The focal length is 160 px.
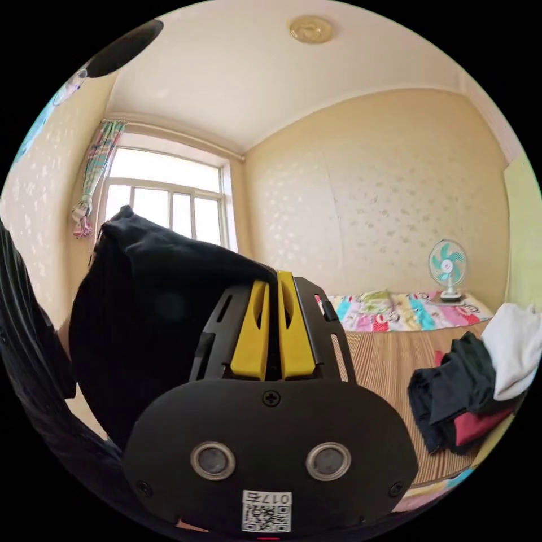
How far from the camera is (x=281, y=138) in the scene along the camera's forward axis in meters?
2.071

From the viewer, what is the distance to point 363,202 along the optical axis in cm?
156.7

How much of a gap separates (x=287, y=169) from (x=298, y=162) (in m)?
0.205

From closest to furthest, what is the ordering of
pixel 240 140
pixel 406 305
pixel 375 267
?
pixel 406 305
pixel 375 267
pixel 240 140

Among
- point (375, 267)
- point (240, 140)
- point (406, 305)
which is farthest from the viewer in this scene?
point (240, 140)

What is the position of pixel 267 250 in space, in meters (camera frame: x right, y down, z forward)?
(-0.061, -0.411, 2.458)

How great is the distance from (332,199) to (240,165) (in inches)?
77.41

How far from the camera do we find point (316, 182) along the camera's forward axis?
6.164ft

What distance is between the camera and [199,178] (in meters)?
2.226

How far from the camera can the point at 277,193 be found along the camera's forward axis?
2.259 meters

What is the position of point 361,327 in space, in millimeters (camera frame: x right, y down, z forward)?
(670, 371, 1038)

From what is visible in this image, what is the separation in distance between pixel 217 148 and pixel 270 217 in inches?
63.40

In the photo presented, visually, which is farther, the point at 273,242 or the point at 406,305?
the point at 273,242

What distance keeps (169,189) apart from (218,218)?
0.962 metres

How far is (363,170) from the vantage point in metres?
1.482

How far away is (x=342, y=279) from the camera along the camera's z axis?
5.976ft

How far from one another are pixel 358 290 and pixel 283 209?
1.536 meters

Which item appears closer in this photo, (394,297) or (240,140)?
(394,297)

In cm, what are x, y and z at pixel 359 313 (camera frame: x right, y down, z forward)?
(79.4, 32.7, 127.9)

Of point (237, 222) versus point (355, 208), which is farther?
point (237, 222)

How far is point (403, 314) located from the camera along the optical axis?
998 millimetres

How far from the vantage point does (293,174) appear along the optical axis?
2061 millimetres

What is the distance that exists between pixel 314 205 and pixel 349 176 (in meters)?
0.604
